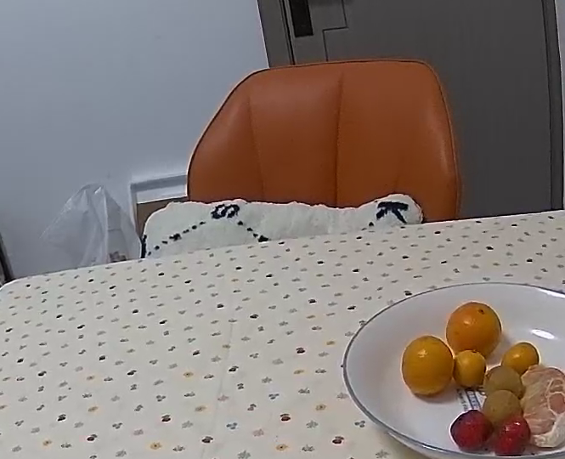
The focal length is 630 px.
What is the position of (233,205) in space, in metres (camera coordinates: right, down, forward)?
(-0.078, -0.039, 1.014)

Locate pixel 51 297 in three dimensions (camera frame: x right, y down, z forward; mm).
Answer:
(-258, 71, 676)

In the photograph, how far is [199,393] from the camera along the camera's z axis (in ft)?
1.52

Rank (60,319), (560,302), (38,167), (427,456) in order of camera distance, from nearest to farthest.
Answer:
(427,456), (560,302), (60,319), (38,167)

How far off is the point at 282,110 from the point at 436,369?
0.72 metres

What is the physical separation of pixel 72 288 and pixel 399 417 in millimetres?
441

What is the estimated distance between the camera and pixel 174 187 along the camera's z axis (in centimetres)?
192.8

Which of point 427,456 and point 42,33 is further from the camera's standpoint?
point 42,33

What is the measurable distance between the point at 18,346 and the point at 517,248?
51.2cm

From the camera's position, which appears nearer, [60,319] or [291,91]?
[60,319]

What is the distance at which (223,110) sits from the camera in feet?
3.56

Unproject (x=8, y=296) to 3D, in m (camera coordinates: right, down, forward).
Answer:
(-0.323, 0.073, 0.701)

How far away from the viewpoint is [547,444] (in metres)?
0.34

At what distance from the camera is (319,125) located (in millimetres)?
1038

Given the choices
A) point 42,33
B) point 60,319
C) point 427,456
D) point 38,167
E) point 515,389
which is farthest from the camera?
point 38,167

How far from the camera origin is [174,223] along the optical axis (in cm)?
103.4

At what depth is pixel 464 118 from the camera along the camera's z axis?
1856 mm

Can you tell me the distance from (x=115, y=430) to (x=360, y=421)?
0.572 feet

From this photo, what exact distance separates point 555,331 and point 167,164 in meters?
1.63

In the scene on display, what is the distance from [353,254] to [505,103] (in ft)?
4.53

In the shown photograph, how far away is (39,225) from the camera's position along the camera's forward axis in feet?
6.60

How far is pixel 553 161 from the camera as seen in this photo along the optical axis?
1884 millimetres
